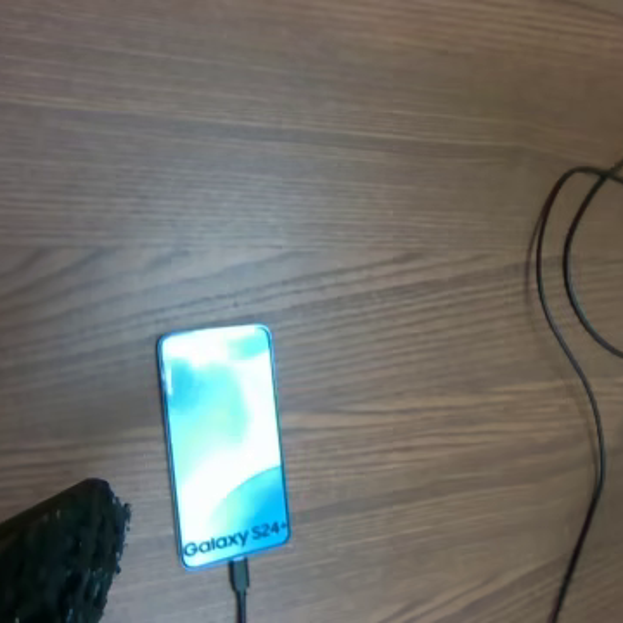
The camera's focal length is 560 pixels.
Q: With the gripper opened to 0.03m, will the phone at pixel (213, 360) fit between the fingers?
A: no
